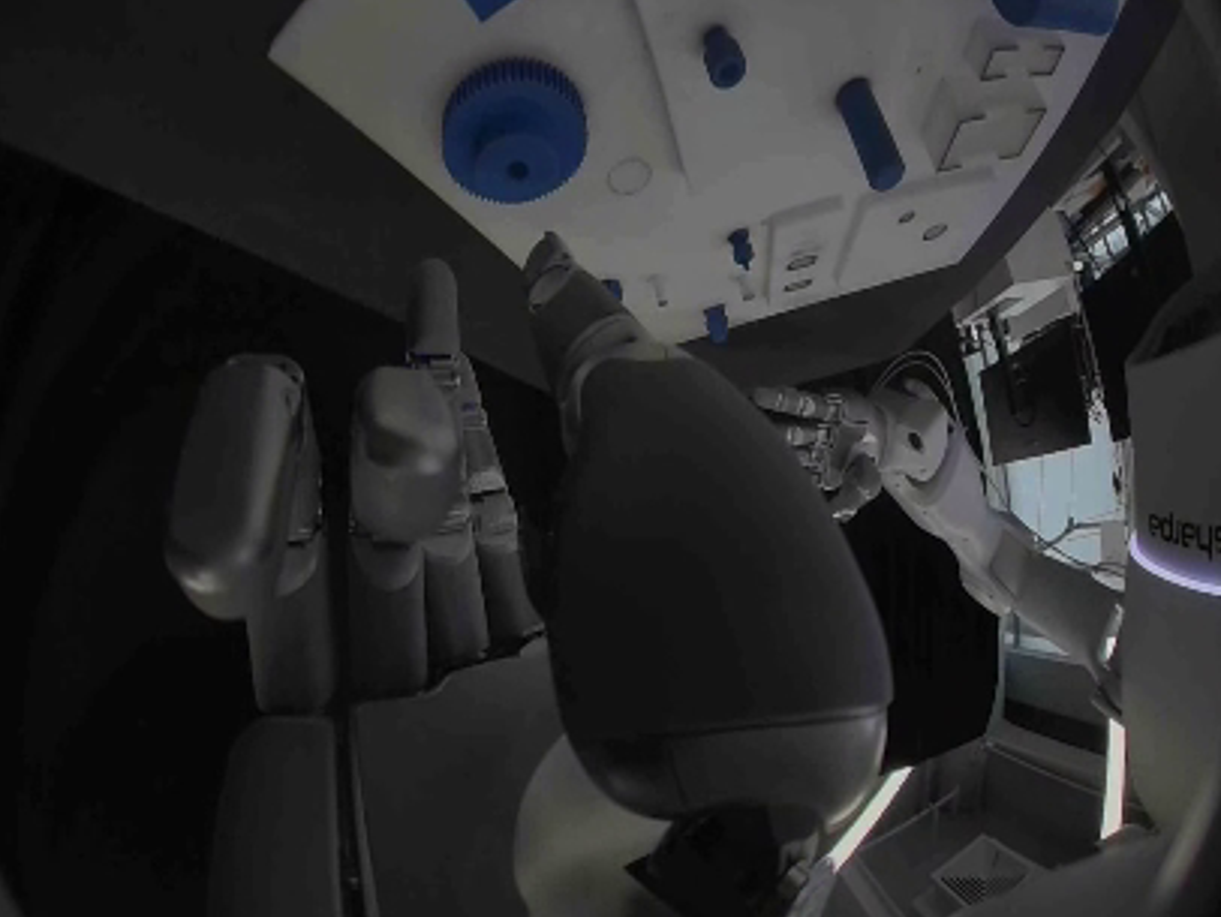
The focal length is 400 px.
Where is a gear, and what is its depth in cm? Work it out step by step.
Location: (515, 127)
Edges: (514, 58), (514, 202)
Size in the image = 202 - 58 = 144 px
Actual size: about 5.0 cm
Depth = focal length * actual size / size in the image = 400 * 5.0 / 144 = 13.9 cm
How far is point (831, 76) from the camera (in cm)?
11.9
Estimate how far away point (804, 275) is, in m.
0.282
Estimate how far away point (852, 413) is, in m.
0.347
